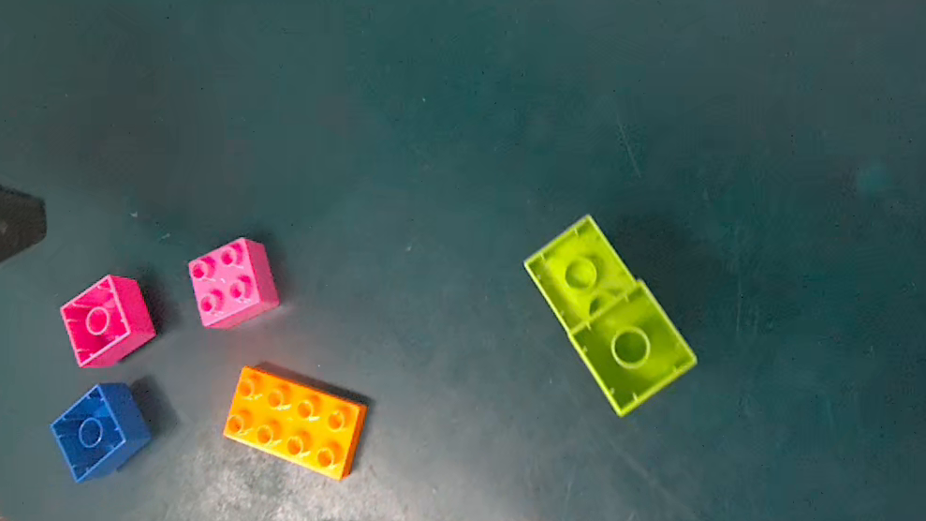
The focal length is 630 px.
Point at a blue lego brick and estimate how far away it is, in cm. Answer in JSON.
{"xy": [102, 433], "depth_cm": 31.0}
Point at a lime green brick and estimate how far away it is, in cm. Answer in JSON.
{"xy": [577, 269], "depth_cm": 24.8}
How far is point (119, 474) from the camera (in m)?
0.32
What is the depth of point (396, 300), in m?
0.30
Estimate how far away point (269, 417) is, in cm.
29.8
